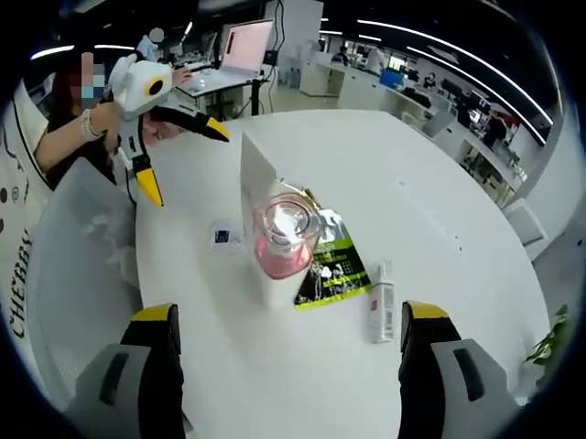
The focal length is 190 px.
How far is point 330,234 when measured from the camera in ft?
1.03

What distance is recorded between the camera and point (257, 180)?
13.4 cm

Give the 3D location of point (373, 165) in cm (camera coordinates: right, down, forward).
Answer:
(22.5, -14.9, 47.7)

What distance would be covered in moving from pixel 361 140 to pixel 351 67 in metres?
3.83

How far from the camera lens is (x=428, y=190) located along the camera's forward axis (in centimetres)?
44.7

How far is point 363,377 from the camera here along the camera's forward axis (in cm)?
17.7

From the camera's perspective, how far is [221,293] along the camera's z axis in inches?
9.40

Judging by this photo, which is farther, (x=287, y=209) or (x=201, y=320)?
(x=201, y=320)

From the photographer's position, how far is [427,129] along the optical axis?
1430 millimetres

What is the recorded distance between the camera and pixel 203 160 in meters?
0.42

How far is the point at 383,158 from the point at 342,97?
2.59 metres

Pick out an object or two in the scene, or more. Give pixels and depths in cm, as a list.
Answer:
- glossy white round table (439, 229): 35.8 cm

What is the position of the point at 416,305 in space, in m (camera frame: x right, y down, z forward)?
(0.074, 0.050, 0.089)

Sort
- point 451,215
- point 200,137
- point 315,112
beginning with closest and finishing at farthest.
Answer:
point 451,215 → point 200,137 → point 315,112

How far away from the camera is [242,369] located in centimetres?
17.8

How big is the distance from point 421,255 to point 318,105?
318.0 cm

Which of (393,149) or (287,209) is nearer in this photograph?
(287,209)

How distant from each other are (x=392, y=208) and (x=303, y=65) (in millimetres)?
3683
